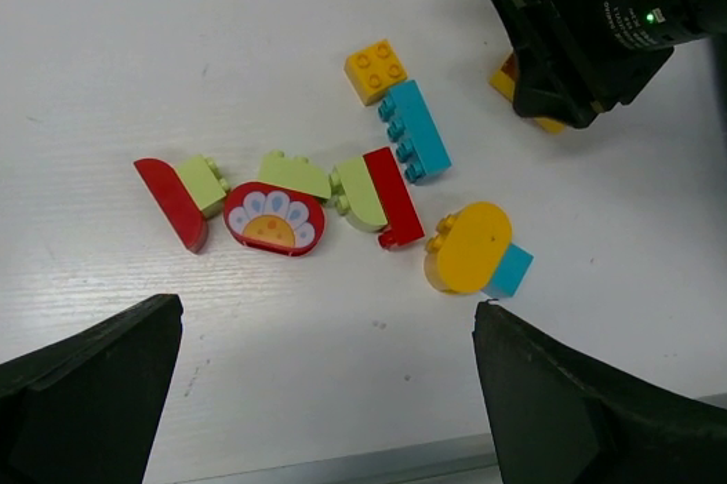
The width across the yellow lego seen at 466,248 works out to 0.044 meters.
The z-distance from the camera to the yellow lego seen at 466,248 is 0.351 meters.
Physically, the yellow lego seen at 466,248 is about 0.064 meters in length.
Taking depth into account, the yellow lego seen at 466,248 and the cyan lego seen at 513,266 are 0.034 meters apart.
